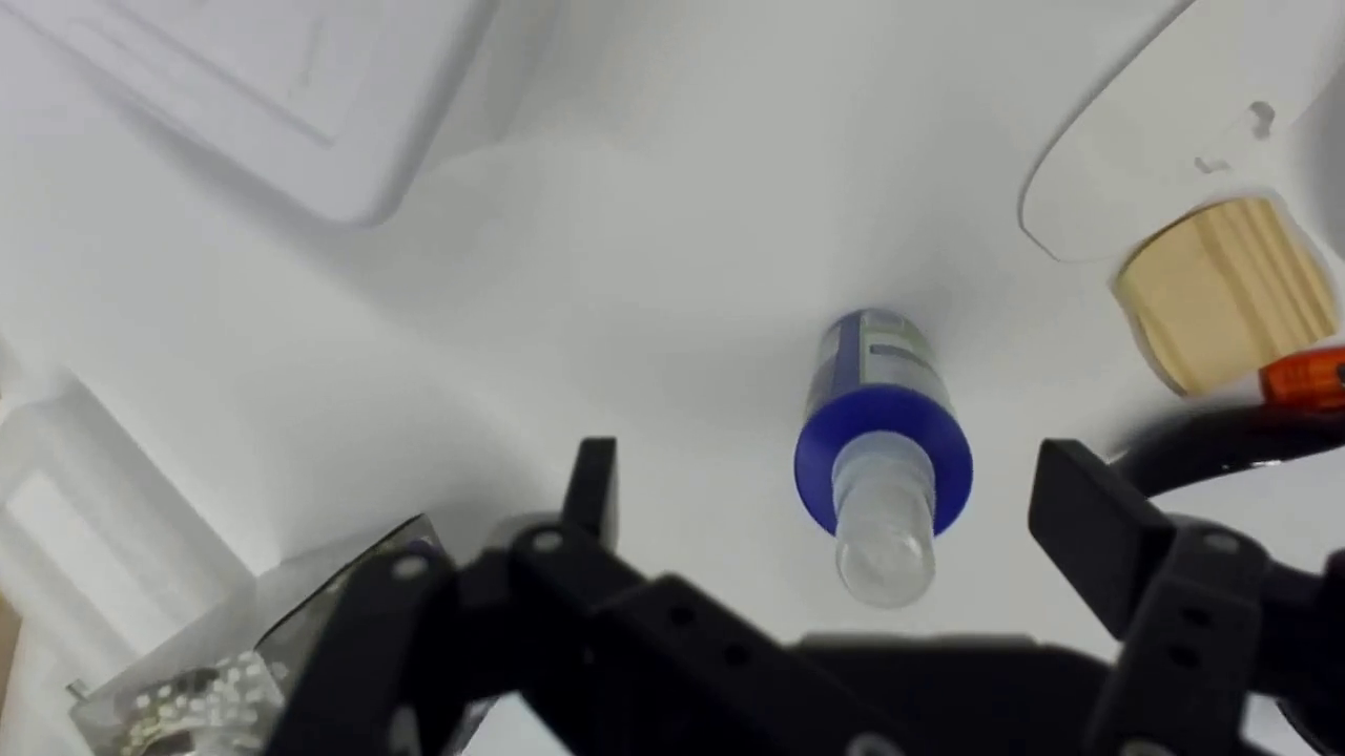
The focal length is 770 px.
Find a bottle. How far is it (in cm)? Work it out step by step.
Location: (885, 449)
Opposite edges: (799, 490), (960, 426)
Size in pixels = sqrt((960 - 799)^2 + (490 - 426)^2) = 173 px
Physical size ≈ 5.1 cm
Distance = focal length * physical size / size in pixels = 770 * 5.1 / 173 = 22.7 cm
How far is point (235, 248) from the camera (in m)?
0.415
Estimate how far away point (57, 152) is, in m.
0.425
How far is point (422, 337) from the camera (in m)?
0.404
